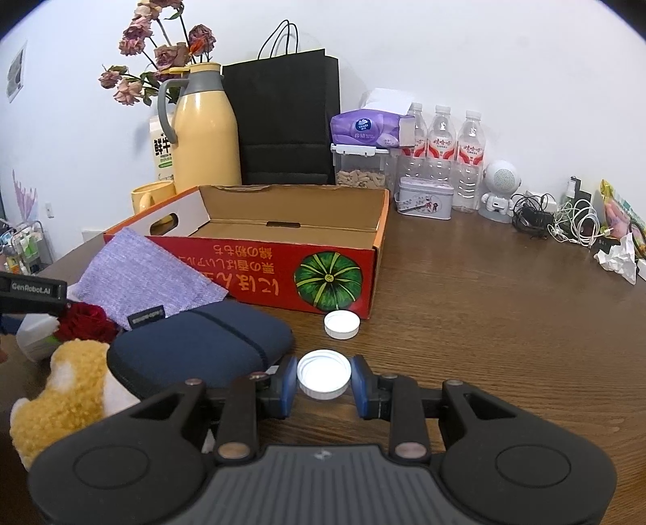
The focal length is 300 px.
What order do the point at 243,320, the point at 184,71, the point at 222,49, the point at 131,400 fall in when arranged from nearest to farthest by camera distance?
1. the point at 131,400
2. the point at 243,320
3. the point at 184,71
4. the point at 222,49

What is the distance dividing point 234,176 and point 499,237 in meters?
0.51

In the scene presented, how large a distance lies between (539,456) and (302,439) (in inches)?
5.88

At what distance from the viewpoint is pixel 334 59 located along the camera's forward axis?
48.9 cm

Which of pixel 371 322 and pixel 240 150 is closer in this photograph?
pixel 371 322

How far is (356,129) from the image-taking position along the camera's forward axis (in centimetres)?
48.5

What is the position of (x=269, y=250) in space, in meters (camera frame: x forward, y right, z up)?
(0.251, -0.046, 0.035)

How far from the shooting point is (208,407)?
0.09 m

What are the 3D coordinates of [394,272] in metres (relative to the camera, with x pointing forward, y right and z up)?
(0.351, 0.084, 0.023)

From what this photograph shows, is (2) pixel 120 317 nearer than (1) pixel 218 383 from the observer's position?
No

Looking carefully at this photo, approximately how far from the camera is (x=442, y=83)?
0.49 m

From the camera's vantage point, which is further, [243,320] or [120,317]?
[120,317]

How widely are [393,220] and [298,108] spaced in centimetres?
29.2

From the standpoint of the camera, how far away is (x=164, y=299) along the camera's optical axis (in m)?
0.25

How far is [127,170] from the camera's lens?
2.731 feet

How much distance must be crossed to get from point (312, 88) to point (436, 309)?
18.58 inches

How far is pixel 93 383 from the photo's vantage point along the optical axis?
0.404 ft

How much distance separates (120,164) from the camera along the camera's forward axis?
829 millimetres

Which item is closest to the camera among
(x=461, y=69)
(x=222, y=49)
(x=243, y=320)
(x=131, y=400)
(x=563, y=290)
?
(x=131, y=400)

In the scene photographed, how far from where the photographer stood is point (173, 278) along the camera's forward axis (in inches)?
10.19

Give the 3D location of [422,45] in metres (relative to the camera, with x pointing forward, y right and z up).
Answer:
(0.454, 0.211, 0.528)

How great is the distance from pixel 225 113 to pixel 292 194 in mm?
228

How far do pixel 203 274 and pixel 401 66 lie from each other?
23.16 inches
